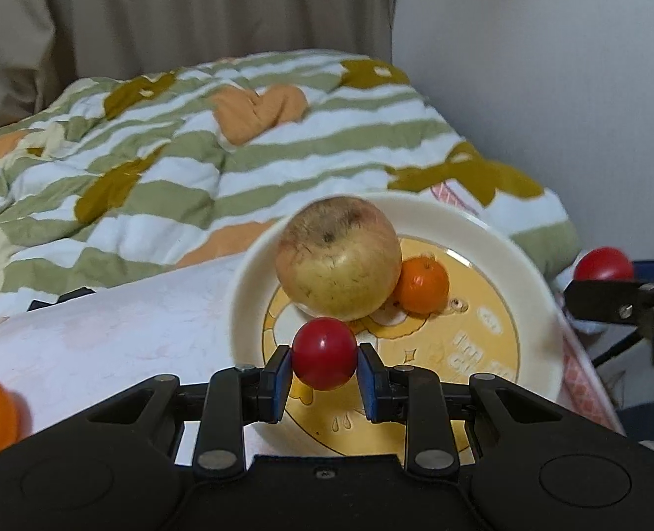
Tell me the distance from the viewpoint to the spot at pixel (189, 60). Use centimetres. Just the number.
107.3

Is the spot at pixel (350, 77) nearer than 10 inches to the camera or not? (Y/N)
N.

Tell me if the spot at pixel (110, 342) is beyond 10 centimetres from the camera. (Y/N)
Y.

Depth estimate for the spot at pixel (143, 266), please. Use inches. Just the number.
18.5

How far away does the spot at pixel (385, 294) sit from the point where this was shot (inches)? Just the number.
7.9

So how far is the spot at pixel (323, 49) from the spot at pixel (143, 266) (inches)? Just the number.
43.0

